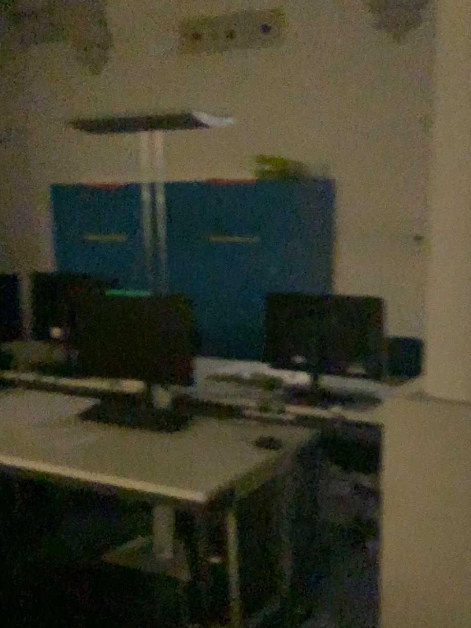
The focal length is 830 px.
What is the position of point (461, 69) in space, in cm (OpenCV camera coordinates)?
(67, -73, 251)

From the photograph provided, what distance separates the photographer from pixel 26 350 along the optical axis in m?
4.18

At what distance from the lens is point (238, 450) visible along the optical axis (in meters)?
2.88

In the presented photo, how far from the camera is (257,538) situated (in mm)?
2922

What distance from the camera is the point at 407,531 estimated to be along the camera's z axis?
2593 mm

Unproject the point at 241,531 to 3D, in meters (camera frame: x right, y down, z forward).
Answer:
(0.02, 0.78, 2.92)

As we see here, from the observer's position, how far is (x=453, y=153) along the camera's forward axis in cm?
252

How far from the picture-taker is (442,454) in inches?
101

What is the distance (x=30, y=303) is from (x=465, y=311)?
2.47m

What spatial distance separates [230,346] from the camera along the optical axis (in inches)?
192

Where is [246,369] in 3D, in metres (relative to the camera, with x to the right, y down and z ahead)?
(0.05, 0.27, 4.05)

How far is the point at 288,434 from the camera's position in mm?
3065

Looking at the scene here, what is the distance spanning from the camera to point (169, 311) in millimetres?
3288
